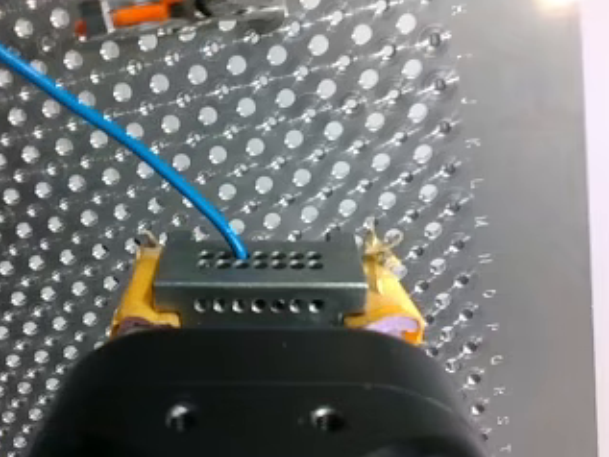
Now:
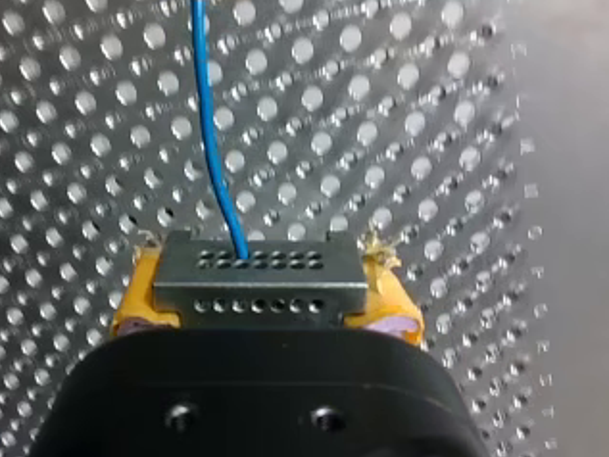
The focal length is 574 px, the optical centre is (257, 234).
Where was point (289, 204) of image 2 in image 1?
[274, 230]
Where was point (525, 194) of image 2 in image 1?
[476, 224]
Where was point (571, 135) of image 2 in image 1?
[517, 174]
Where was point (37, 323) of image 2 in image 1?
[32, 337]
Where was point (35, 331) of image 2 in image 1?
[30, 344]
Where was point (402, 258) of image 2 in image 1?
hidden
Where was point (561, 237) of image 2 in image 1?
[510, 262]
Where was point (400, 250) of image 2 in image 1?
hidden
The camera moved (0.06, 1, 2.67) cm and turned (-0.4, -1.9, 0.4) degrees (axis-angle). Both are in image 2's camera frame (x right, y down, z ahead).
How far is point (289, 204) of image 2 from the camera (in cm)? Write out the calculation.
Match in image 1: (274, 230)
Lens distortion: small
Without the rotation = (274, 230) rotated by (0.4, 1.9, -0.4) degrees = (293, 226)
Disparity in y = 226 - 204 = 22 px
Pixels from centre = 226 - 234 = -8 px
Depth = (focal length * move down - pixels from centre * move ahead) / disparity = (574 * 1 - (-8) * 2.67) / 22 = (574 - (-21.36)) / 22 = 595.36 / 22 = 27.1 cm
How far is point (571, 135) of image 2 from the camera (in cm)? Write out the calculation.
Match in image 1: (517, 174)
Lens distortion: small
Without the rotation = (517, 174) rotated by (0.4, 1.9, -0.4) degrees = (540, 167)
Disparity in y = 167 - 135 = 32 px
Pixels from centre = 167 - 234 = -67 px
Depth = (focal length * move down - pixels from centre * move ahead) / disparity = (574 * 1 - (-67) * 2.67) / 32 = (574 - (-178.89)) / 32 = 752.89 / 32 = 23.5 cm
